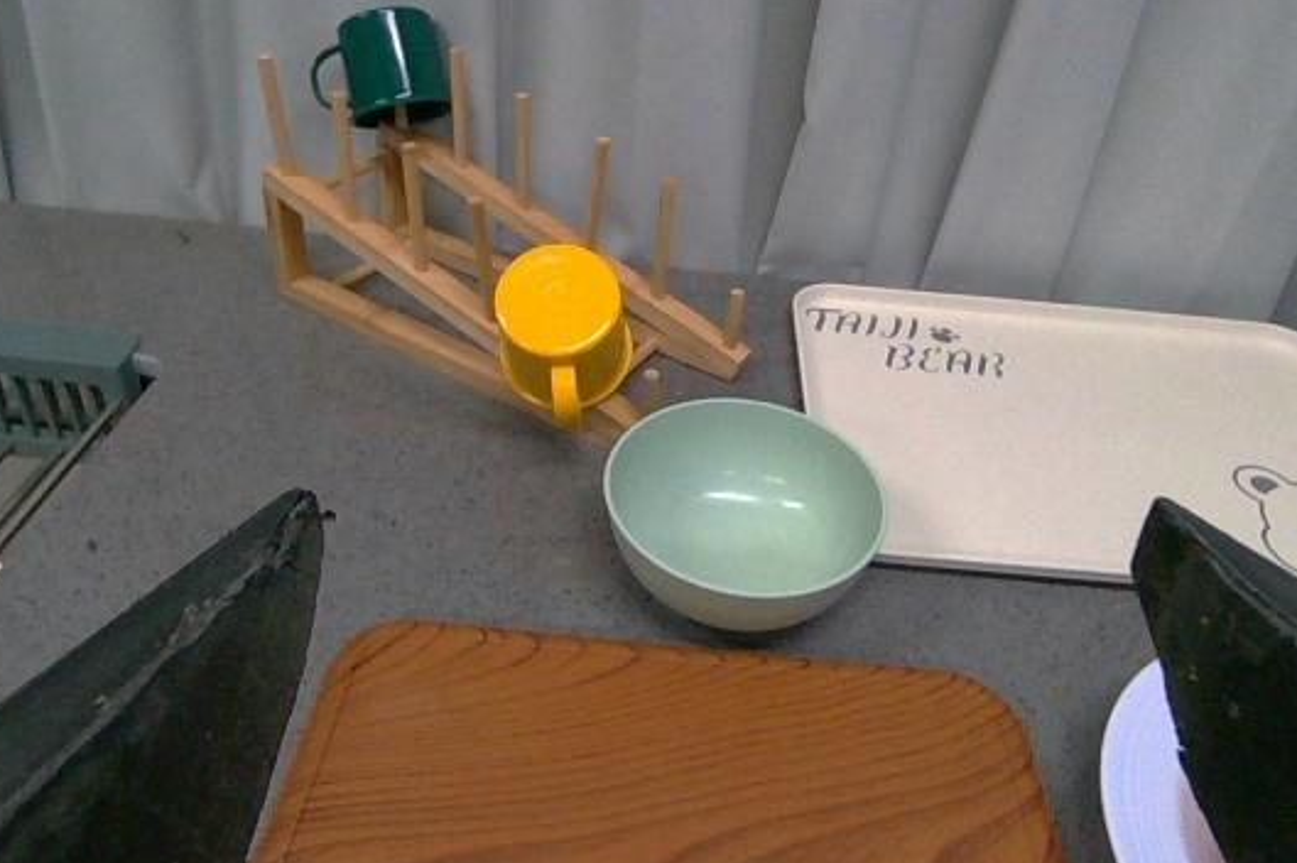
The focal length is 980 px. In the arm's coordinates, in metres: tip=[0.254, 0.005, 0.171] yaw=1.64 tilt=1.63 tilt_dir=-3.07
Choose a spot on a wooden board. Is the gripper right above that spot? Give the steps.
Wooden board: pixel (496, 775)
Spot straight below the gripper: below the image
Gap right in the image ~ -0.055 m
Gap up in the image ~ 0.187 m
Image right, in the arm's axes = (cos(yaw), sin(yaw)) = (cos(1.64), sin(1.64)) = (-0.069, 0.998)
Image up, in the arm's axes = (-sin(yaw), cos(yaw)) = (-0.998, -0.069)
Move = gap right * image right + gap up * image up = -0.055 * (-0.069, 0.998) + 0.187 * (-0.998, -0.069) = (-0.183, -0.068) m
Target = tip + move = (0.254, 0.005) + (-0.183, -0.068) = (0.071, -0.063) m
Length of the move = sqrt((-0.183)**2 + (-0.068)**2) = 0.195 m
Lined up (within 0.02 m)? 0.195 >= 0.02, so no
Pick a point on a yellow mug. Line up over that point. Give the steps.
Yellow mug: pixel (557, 295)
Spot straight below the gripper: below the image
Gap right in the image ~ -0.043 m
Gap up in the image ~ 0.389 m
Image right, in the arm's axes = (cos(yaw), sin(yaw)) = (cos(1.64), sin(1.64)) = (-0.069, 0.998)
Image up, in the arm's axes = (-sin(yaw), cos(yaw)) = (-0.998, -0.069)
Move = gap right * image right + gap up * image up = -0.043 * (-0.069, 0.998) + 0.389 * (-0.998, -0.069) = (-0.385, -0.070) m
Target = tip + move = (0.254, 0.005) + (-0.385, -0.070) = (-0.131, -0.065) m
Length of the move = sqrt((-0.385)**2 + (-0.070)**2) = 0.391 m
Already lined up (within 0.02 m)? 0.391 >= 0.02, so no
